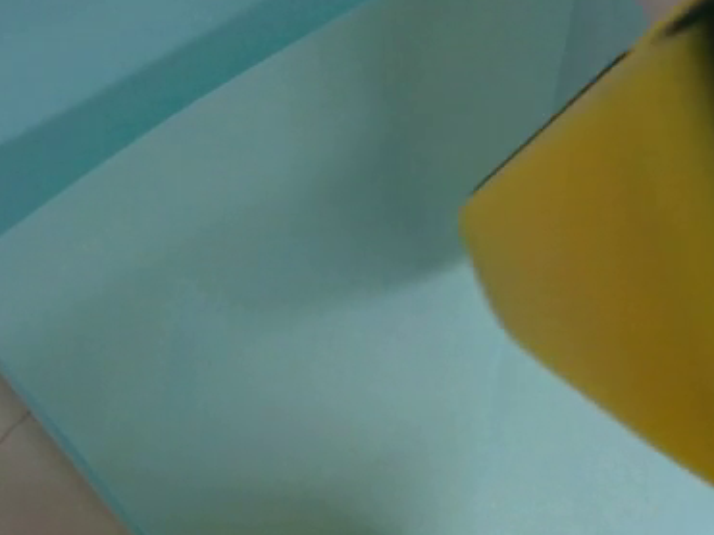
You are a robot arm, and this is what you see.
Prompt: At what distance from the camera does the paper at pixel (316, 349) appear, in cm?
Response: 8.7

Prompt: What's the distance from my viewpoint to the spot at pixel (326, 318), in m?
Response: 0.088

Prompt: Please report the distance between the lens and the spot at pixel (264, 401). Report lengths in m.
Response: 0.085

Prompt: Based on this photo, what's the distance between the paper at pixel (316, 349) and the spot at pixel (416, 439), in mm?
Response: 17

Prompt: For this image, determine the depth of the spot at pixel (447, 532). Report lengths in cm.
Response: 9.4

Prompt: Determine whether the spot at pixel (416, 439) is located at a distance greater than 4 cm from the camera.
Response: yes

